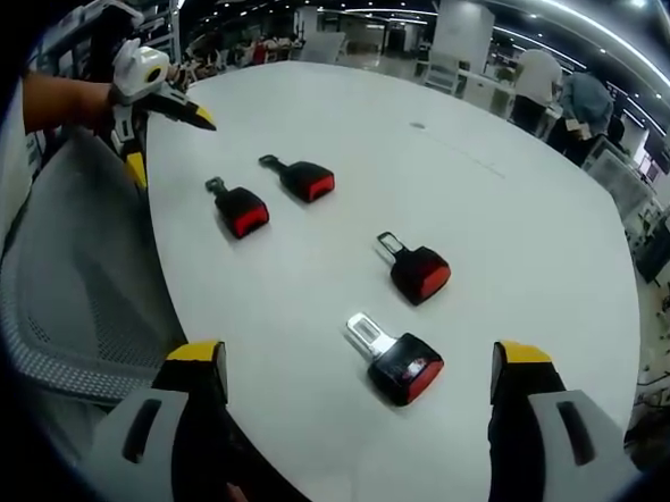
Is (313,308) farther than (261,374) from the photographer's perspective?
Yes

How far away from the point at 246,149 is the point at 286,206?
21.1 centimetres

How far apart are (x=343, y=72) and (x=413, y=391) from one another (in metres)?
1.34

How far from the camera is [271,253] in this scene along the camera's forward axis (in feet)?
0.88

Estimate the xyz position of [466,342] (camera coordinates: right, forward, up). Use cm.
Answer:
(13.0, 20.3, -9.3)

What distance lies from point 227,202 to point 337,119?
1.346 ft

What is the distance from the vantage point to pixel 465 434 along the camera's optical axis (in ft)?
0.46

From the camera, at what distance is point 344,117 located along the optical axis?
22.20 inches

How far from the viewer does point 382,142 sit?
1.602ft

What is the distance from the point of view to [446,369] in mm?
186

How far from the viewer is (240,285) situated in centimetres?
23.9

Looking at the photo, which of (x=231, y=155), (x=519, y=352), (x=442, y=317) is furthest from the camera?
(x=231, y=155)

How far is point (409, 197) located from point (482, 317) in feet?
0.69

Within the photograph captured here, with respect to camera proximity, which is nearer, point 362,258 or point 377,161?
point 362,258

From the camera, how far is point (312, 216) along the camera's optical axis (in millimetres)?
314

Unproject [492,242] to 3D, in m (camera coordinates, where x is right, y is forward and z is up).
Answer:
(0.229, 0.298, 0.011)

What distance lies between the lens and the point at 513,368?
0.221 feet

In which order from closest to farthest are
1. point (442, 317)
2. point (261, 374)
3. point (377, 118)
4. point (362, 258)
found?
point (261, 374)
point (442, 317)
point (362, 258)
point (377, 118)

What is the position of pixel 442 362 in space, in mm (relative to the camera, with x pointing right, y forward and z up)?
(88, 172, -95)

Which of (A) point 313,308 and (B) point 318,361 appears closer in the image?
(B) point 318,361

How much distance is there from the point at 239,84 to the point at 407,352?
1.19m

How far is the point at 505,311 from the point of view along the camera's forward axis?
224 millimetres

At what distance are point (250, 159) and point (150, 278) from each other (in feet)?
0.92
